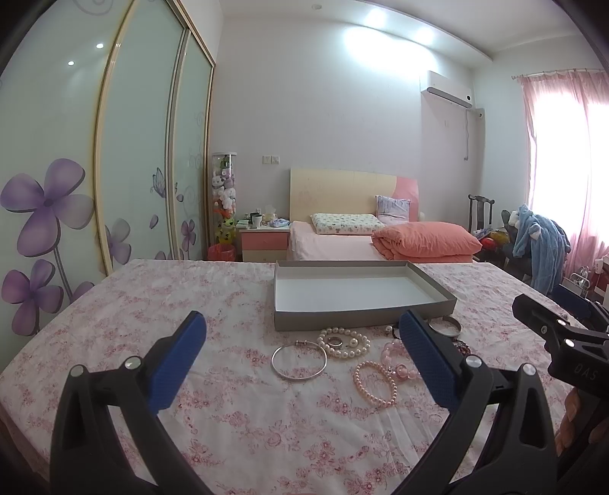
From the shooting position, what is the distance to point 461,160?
247.7 cm

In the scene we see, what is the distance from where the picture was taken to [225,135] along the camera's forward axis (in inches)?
83.84

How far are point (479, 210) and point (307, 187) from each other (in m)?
2.079

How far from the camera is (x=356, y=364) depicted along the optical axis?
0.266 metres

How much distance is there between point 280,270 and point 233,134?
2143mm

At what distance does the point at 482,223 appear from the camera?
86.40 inches

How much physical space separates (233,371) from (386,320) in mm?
238

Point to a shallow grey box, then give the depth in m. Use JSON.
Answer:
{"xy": [362, 318], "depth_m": 0.335}

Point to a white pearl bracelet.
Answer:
(345, 343)

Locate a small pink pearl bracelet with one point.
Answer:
[375,384]

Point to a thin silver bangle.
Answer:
[299,361]

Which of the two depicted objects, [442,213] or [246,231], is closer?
[246,231]

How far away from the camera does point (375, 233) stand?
5.833 ft

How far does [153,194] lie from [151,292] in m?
1.128

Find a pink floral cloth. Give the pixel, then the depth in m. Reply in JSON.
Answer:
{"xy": [228, 411], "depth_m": 0.187}

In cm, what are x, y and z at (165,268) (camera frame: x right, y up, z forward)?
(-34.7, -5.1, 51.4)

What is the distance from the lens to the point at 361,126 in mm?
2257

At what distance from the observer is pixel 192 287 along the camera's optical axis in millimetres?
440

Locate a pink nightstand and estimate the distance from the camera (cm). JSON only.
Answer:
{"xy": [265, 244], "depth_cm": 214.6}

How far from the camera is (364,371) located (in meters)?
0.254

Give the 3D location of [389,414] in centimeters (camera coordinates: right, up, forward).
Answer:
(9.0, -17.3, 18.6)

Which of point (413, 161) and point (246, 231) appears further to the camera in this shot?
point (413, 161)
